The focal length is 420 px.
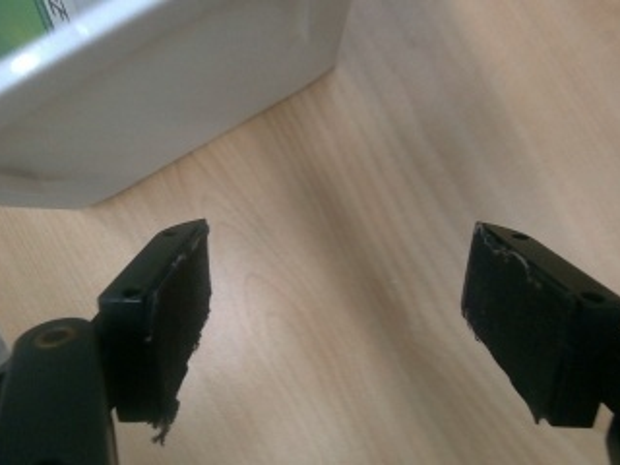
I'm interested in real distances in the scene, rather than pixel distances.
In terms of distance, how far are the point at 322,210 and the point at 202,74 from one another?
0.098m

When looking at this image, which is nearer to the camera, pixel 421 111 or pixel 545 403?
pixel 545 403

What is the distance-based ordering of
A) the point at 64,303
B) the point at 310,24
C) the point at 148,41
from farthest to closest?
1. the point at 64,303
2. the point at 310,24
3. the point at 148,41

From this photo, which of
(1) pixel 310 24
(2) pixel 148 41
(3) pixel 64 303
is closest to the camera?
(2) pixel 148 41

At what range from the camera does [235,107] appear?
18.0cm

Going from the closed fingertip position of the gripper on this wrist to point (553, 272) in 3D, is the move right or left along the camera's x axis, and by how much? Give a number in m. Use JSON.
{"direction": "right", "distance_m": 0.038}

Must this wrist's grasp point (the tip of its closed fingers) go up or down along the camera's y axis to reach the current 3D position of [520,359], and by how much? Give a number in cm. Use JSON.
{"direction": "down", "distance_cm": 1.8}

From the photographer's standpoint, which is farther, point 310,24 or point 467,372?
point 467,372

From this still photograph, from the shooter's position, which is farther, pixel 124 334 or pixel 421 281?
pixel 421 281

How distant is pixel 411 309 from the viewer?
8.35 inches

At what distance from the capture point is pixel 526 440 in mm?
213

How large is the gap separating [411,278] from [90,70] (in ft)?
0.549

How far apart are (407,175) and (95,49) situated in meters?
0.158

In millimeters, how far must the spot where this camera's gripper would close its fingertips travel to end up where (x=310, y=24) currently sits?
81

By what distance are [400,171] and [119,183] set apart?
0.440 feet

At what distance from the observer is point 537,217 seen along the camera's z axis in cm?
21.2

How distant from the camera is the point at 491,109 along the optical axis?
21.2cm

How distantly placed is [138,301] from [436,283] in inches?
6.80

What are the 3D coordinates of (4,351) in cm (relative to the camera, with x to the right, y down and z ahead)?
(-21.6, 8.4, 28.8)

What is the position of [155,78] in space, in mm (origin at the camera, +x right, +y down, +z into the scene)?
(-44, -44, 118)

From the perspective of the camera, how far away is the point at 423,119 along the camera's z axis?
21.2 centimetres

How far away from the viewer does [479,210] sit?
8.36 inches

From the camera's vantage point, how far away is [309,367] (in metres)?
0.212

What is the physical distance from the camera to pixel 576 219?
212 millimetres

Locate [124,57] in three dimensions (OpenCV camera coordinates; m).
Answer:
(-0.044, -0.042, 0.099)

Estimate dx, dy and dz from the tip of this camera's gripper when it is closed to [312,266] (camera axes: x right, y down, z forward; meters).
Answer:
(-0.004, 0.011, 0.099)

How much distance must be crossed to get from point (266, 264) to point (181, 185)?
0.059 m
